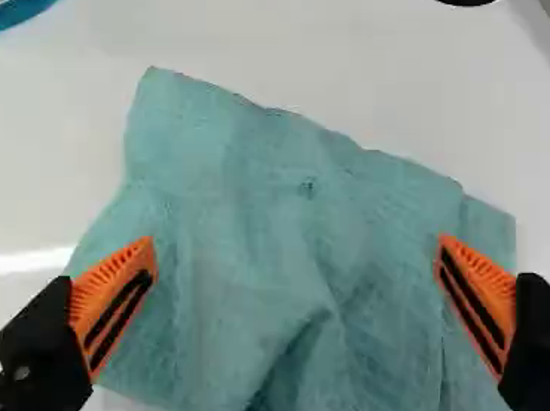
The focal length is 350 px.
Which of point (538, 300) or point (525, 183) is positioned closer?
point (538, 300)

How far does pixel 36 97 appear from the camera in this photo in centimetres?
28.4

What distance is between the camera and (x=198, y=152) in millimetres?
205

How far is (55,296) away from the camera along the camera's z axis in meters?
0.128

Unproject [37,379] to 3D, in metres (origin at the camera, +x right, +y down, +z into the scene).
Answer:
(-0.069, 0.050, 0.111)

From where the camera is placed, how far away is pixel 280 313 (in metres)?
0.150

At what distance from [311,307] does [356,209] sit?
2.47 inches

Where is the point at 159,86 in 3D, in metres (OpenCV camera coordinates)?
(-0.075, -0.078, 0.229)

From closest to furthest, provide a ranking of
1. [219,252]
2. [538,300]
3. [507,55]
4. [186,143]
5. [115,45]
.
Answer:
[538,300] < [219,252] < [186,143] < [507,55] < [115,45]

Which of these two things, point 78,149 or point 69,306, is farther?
point 78,149

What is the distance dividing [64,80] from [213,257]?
0.228 metres

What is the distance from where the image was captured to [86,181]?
0.803ft

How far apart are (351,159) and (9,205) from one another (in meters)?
0.223

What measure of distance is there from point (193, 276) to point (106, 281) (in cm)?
3.8

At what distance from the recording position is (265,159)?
203 millimetres

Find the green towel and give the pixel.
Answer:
(308, 181)

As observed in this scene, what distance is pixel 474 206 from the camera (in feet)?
0.697

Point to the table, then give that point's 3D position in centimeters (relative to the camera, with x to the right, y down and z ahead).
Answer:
[248, 21], at (-2.5, -17.3, 31.7)

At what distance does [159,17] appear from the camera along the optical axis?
0.325m
